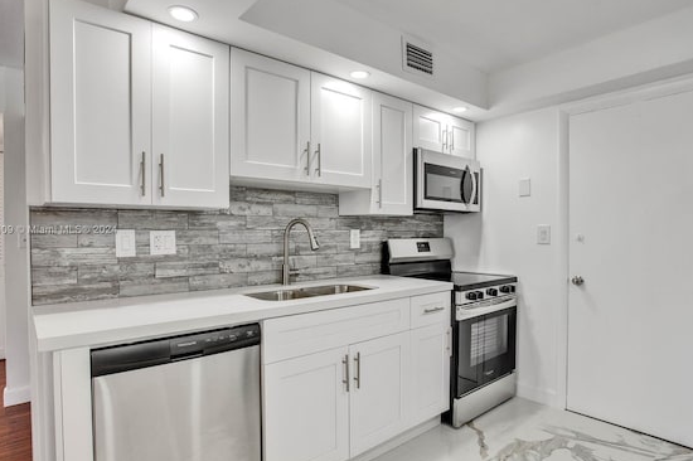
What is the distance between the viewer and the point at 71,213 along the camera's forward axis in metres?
1.88

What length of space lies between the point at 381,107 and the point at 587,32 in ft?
4.28

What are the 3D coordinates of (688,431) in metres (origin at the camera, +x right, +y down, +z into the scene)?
(1.98, 1.16, 2.30)

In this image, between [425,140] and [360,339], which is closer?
[360,339]

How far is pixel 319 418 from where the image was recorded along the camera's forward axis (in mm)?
1891

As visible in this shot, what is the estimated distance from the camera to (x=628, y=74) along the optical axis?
7.69ft

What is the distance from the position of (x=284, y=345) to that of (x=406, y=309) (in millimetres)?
804

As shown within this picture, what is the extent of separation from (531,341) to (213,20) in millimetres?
2871

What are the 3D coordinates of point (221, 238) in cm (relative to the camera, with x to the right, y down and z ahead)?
(-69, 5, 228)

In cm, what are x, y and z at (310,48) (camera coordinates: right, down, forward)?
(-18, -90, 203)

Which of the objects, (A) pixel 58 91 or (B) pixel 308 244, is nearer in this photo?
(A) pixel 58 91

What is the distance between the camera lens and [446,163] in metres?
3.01

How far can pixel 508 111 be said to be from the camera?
306 centimetres

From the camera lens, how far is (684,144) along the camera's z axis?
7.61ft

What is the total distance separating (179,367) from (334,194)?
1601 mm

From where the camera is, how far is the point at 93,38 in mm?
1664

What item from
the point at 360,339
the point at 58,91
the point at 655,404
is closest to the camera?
the point at 58,91

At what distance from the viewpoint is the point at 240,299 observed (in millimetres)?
1941

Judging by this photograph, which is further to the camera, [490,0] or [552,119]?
[552,119]

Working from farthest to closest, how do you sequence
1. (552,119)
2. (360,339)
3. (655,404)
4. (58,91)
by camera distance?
(552,119) > (655,404) > (360,339) > (58,91)

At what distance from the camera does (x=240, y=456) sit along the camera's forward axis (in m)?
1.66

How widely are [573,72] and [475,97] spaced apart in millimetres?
634

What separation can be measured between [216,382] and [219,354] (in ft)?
0.35
